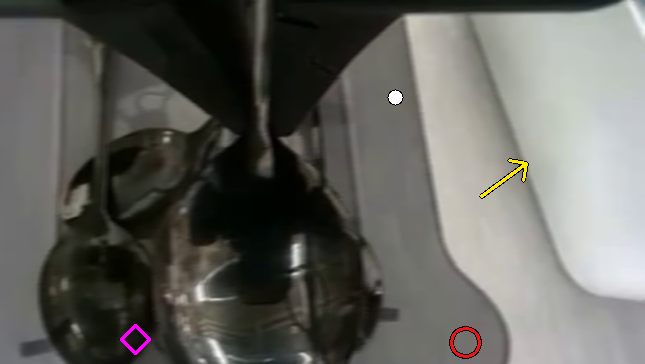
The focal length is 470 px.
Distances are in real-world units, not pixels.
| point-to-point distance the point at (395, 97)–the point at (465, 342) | 0.115 metres |
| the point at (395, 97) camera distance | 0.228 metres |
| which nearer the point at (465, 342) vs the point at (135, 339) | The point at (135, 339) |
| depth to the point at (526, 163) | 0.216 metres |
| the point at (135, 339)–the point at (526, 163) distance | 0.178 metres |
